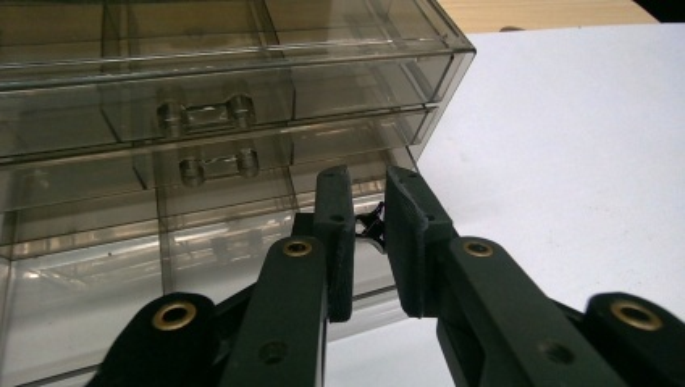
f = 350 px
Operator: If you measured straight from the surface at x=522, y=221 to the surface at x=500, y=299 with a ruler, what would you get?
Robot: Best guess: 0.201 m.
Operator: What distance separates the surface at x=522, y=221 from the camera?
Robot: 0.238 m.
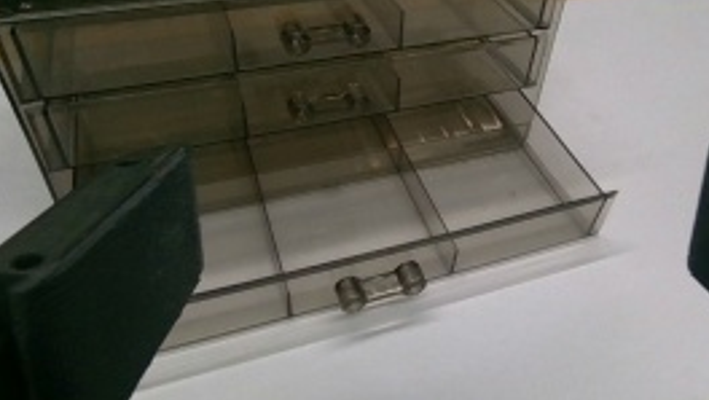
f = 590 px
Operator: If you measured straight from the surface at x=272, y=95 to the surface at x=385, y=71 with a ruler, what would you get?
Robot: Best guess: 0.051 m.
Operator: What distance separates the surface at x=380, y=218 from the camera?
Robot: 0.279 m.
